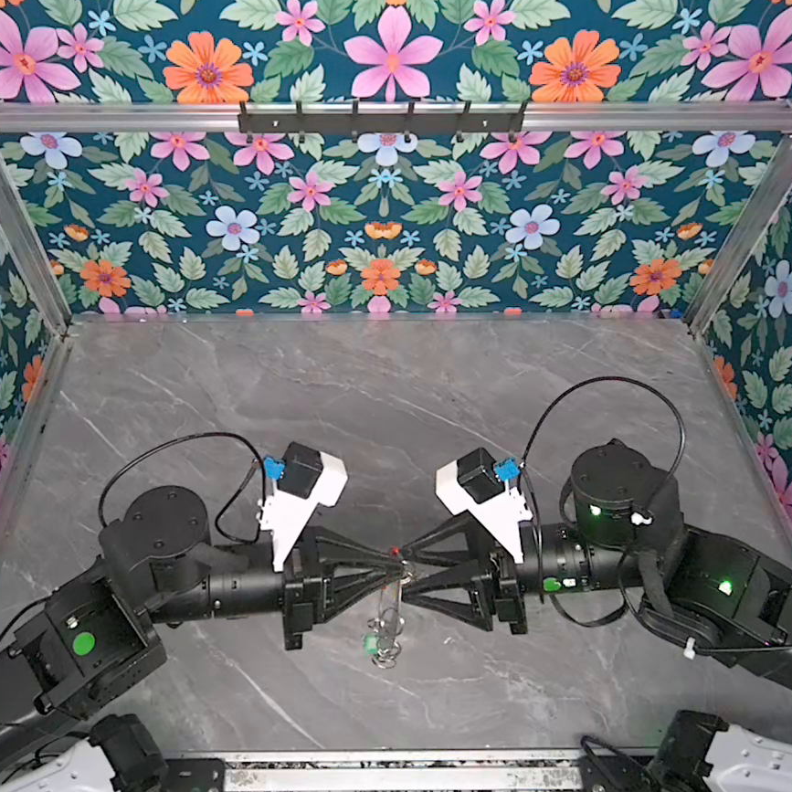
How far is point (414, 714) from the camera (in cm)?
81.6
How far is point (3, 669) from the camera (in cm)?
46.2
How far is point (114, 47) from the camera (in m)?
0.882
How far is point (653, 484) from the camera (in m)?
0.473
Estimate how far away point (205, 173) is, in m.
1.038
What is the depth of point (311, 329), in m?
1.212
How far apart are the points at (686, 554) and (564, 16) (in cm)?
69.3
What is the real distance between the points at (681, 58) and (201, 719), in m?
1.058
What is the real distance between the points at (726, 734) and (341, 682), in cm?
42.1
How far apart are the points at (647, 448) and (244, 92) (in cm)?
82.1
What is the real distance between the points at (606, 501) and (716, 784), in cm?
36.1
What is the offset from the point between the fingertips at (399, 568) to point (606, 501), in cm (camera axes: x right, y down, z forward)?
14.0, -7.0, -8.0
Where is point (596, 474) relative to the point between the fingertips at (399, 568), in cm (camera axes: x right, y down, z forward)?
14.1, -8.6, -5.9
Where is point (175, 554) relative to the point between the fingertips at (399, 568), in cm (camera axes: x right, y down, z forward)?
-15.9, -3.9, -10.6
